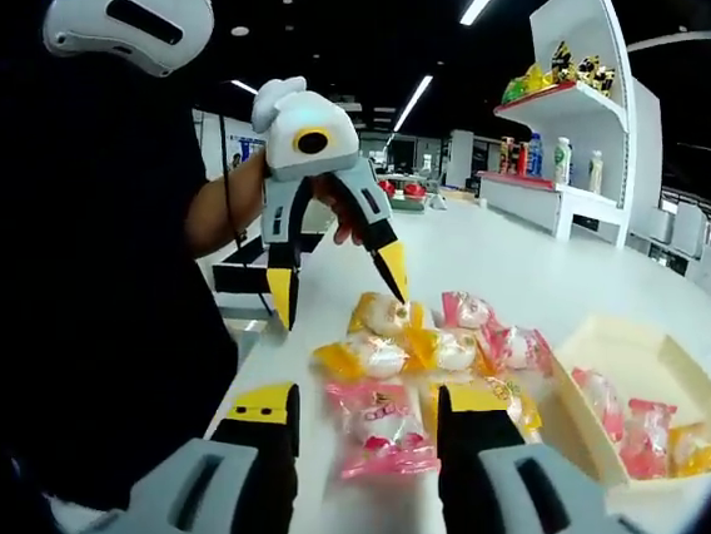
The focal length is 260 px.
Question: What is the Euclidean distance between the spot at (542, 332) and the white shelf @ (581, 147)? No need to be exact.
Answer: 102cm.

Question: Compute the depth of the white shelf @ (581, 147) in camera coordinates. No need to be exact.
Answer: 68cm.

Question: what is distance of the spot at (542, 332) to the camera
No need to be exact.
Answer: 21cm.

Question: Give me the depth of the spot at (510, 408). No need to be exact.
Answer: 11cm.

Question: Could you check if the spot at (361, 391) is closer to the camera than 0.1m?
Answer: No.

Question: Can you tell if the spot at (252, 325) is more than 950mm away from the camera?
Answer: No.

